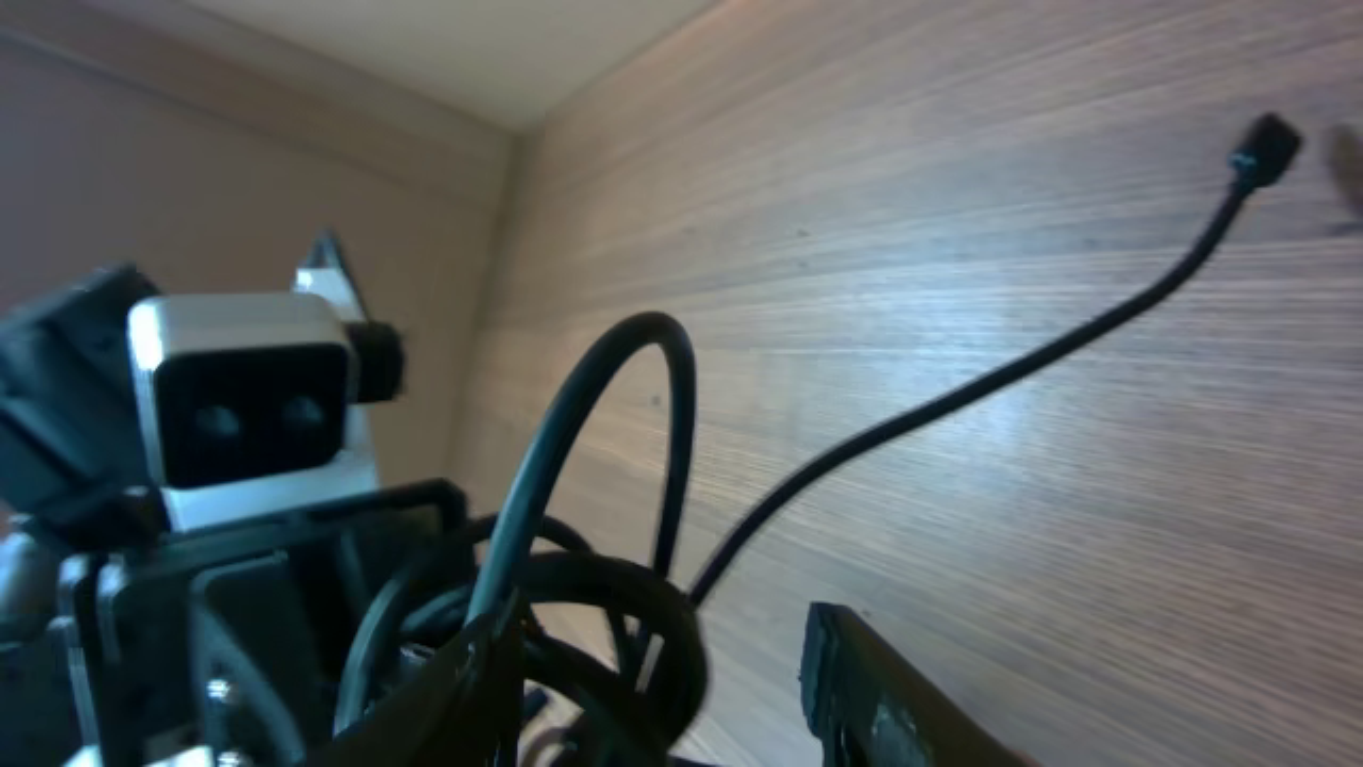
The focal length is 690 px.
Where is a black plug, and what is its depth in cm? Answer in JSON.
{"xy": [1261, 160], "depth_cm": 22.8}
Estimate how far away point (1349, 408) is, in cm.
20.3
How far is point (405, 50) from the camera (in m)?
0.771
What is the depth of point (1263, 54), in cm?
23.7
